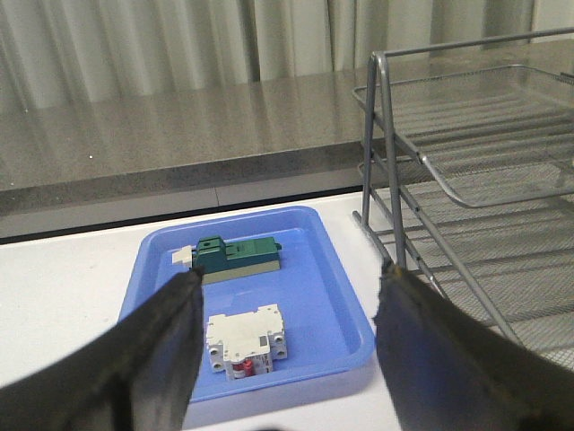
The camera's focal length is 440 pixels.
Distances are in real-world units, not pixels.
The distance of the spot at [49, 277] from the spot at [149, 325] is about 25 inches.
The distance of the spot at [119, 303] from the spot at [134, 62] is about 32 inches.
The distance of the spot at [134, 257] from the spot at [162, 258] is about 2 inches.
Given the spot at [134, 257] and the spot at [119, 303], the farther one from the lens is the spot at [134, 257].
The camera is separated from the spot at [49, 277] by 25 inches.
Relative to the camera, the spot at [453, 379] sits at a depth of 3 inches.
